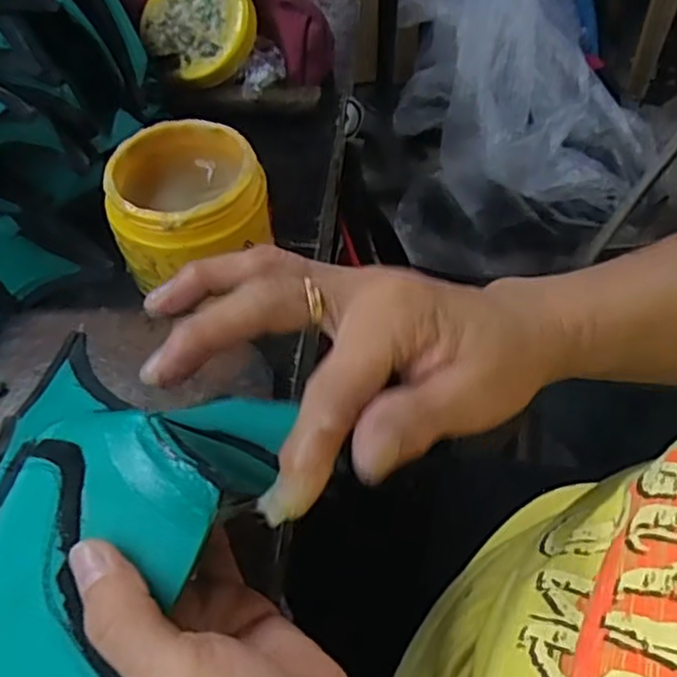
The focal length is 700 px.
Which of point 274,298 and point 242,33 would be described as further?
point 242,33

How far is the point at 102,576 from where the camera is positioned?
22.8 centimetres

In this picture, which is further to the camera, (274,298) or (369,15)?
(369,15)

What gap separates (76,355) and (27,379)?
31mm

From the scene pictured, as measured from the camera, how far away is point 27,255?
45.0 cm

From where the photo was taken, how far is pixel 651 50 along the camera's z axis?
1597mm

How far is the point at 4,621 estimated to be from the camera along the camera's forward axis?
23.8cm

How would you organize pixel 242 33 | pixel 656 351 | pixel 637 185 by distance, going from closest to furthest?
pixel 656 351 < pixel 242 33 < pixel 637 185

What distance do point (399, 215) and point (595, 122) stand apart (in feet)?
1.45

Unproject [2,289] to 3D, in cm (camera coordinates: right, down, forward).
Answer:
(-21.4, -3.1, 44.6)

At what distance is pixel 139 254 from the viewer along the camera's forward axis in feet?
1.34

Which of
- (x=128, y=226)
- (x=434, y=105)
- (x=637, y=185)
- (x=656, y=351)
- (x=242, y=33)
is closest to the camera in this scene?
(x=656, y=351)

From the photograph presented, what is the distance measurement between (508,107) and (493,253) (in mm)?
322

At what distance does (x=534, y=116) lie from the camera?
1.44 metres

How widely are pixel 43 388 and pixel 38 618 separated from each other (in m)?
0.18

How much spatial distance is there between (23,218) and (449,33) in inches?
52.76

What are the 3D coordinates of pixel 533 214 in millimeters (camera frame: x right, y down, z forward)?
(372, -236, 1341)

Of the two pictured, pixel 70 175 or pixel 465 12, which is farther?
pixel 465 12

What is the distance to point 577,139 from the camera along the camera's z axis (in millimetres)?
1453

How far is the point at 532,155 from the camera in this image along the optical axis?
4.339 ft

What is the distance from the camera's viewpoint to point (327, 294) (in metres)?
0.26

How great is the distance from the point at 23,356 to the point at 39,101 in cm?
16.2

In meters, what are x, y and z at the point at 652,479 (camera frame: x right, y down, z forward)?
(0.112, 0.050, 0.251)
